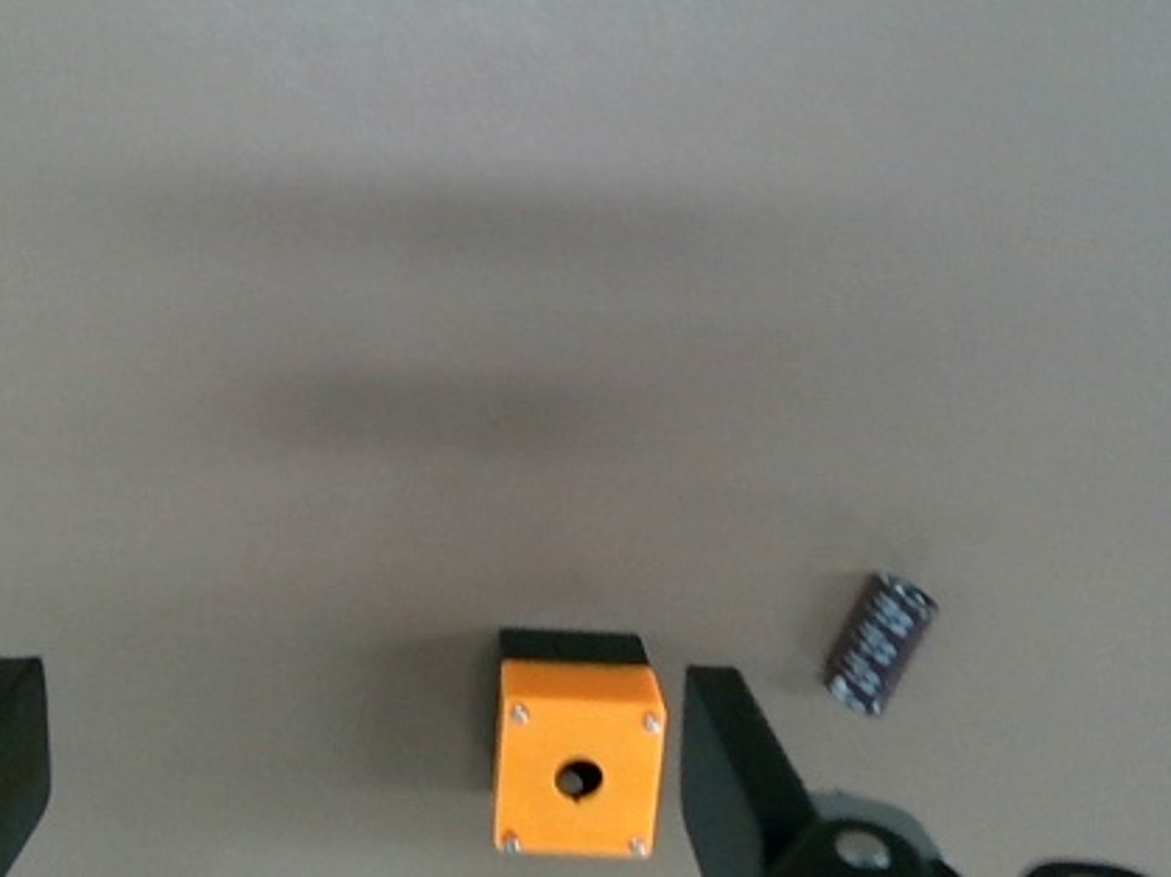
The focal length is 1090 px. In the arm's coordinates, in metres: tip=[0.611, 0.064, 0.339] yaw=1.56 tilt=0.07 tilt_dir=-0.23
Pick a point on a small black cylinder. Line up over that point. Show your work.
Small black cylinder: at (886, 640)
Where the gripper would land: (427, 292)
Offset right in the picture ≈ 0.217 m
Offset up in the picture ≈ -0.166 m
Picture right, in the arm's axes = (cos(yaw), sin(yaw)) = (cos(1.56), sin(1.56)) = (0.011, 1.000)
Picture up, in the arm's axes = (-sin(yaw), cos(yaw)) = (-1.000, 0.011)
Move = offset right × picture right + offset up × picture up = 0.217 × (0.011, 1.000) + (-0.166) × (-1.000, 0.011) = (0.168, 0.215) m
Goal = tip + move = (0.611, 0.064) + (0.168, 0.215) = (0.779, 0.279) m
Distance to move = √(0.168² + 0.215²) = 0.273 m
Lined up to begin with (within 0.02 m)? 0.273 ≥ 0.02, so no
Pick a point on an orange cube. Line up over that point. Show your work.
Orange cube: at (578, 757)
Where the gripper would land: (427, 292)
Offset right in the picture ≈ 0.067 m
Offset up in the picture ≈ -0.202 m
Picture right, in the arm's axes = (cos(yaw), sin(yaw)) = (cos(1.56), sin(1.56)) = (0.011, 1.000)
Picture up, in the arm's axes = (-sin(yaw), cos(yaw)) = (-1.000, 0.011)
Move = offset right × picture right + offset up × picture up = 0.067 × (0.011, 1.000) + (-0.202) × (-1.000, 0.011) = (0.203, 0.065) m
Goal = tip + move = (0.611, 0.064) + (0.203, 0.065) = (0.814, 0.129) m
Distance to move = √(0.203² + 0.065²) = 0.213 m
Lined up to begin with (within 0.02 m)? 0.213 ≥ 0.02, so no
